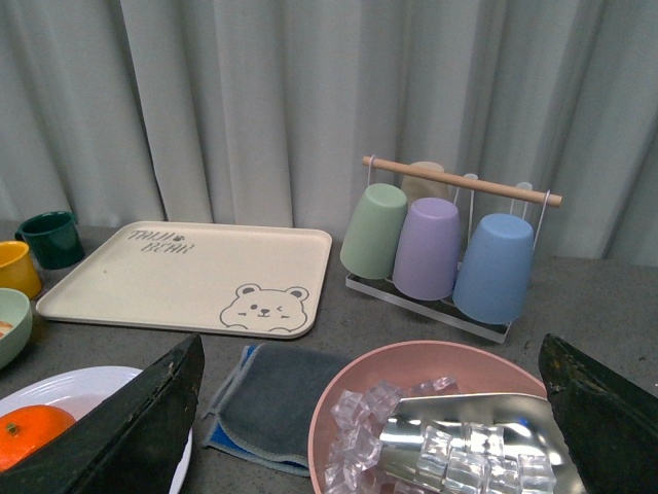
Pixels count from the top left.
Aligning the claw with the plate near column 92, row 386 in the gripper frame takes 25 centimetres left and 26 centimetres down.
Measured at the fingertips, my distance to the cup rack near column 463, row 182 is 44 centimetres.
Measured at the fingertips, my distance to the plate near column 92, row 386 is 42 centimetres.
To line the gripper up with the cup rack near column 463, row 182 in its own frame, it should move 15 centimetres right and 11 centimetres down.
